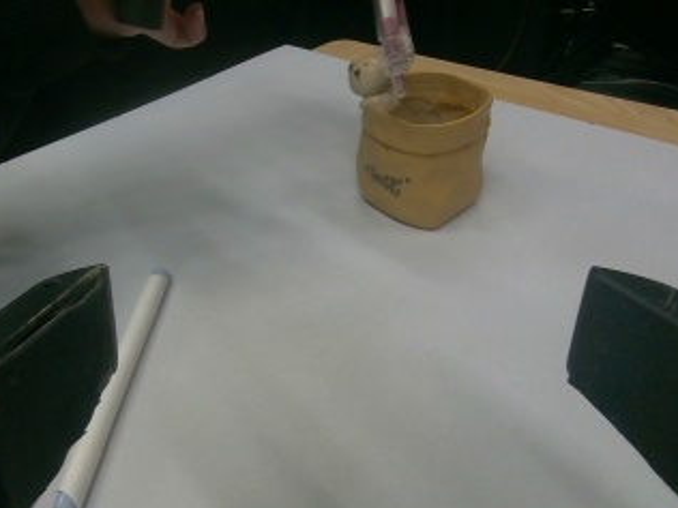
### Give your best guess for how wide the pot at pixel 423,161 is. (Unit: cm) Tell me briefly.
Around 7.5 cm, I'd say.

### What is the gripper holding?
Nothing, its jaws are open

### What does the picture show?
A white-covered table with a tan sack-shaped pot decorated with a small animal figure, a white pen-like stick, and dark gripper jaws in the foreground, with part of a person's hand behind.

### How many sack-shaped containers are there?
Just one

